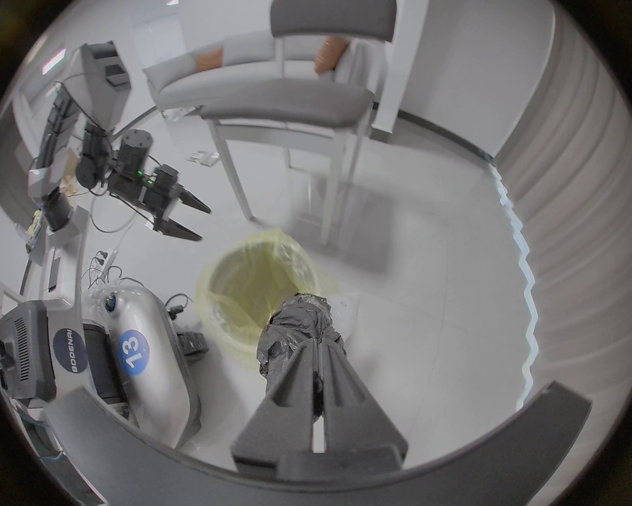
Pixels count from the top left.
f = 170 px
Quick one: depth of the point at (276, 276), in inches? Answer: 16.0
Quick one: depth of the point at (441, 185), in inches? Answer: 34.0
Quick one: depth of the point at (255, 264), in inches? Answer: 14.7
